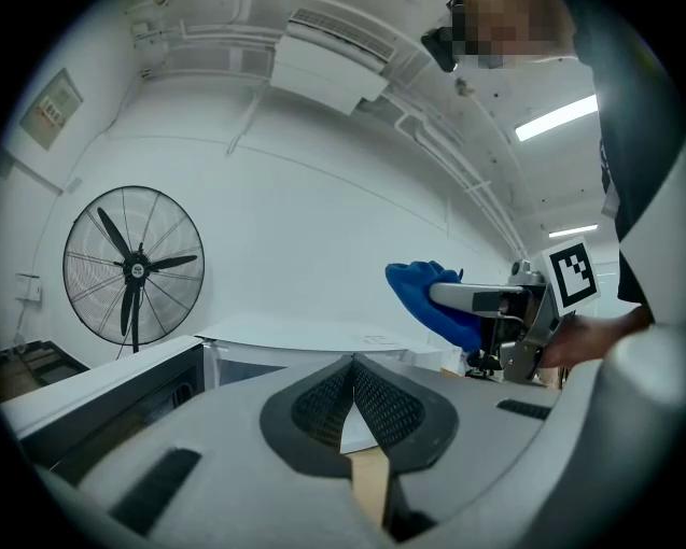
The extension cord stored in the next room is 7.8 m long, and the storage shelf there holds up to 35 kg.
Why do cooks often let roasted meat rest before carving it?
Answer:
Resting helps the meat hold on to more of its juices when it is cut.
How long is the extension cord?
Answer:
7.8 m
the depth at the point at 371,197?
Answer:
1.46 metres
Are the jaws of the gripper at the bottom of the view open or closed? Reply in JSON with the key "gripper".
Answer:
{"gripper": "closed"}
Would you say the cloth at 433,301 sits under 0.28 metres away from the camera?
Answer:
Yep
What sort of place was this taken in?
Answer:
An indoor room with white walls
Tell me how far it is between the point at 463,258 and the cloth at 433,301.
Answer:
2.58 metres
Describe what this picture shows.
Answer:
A wide-angle view from a gripper shows a white room with a large black fan on the left, and on the right a person beside a second gripper device that has a soft blue item at its jaws.
